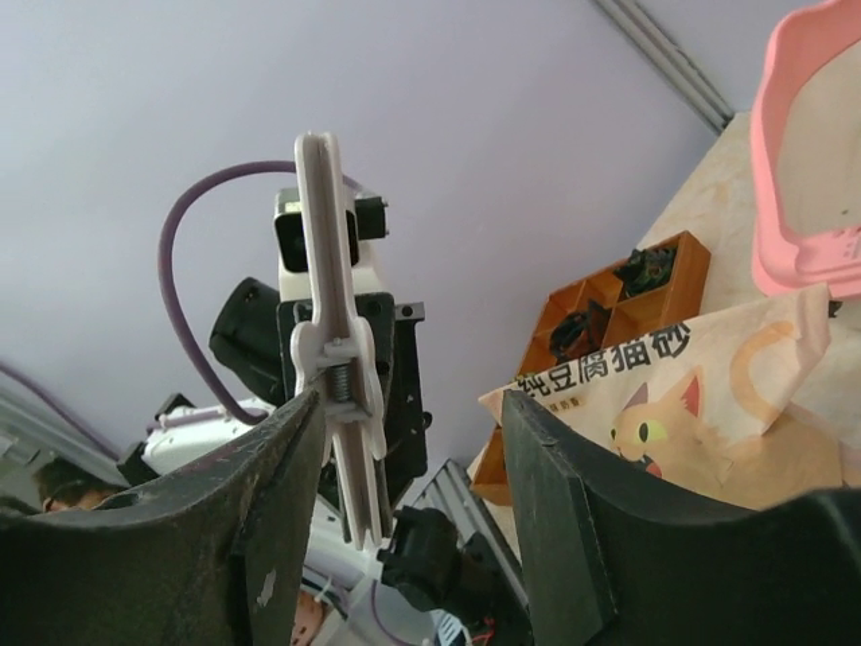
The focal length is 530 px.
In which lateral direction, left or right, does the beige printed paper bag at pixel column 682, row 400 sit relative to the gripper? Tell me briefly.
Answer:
Going by the photo, right.
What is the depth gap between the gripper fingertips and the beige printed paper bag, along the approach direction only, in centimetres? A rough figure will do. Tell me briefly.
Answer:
11 cm from the fingertips.
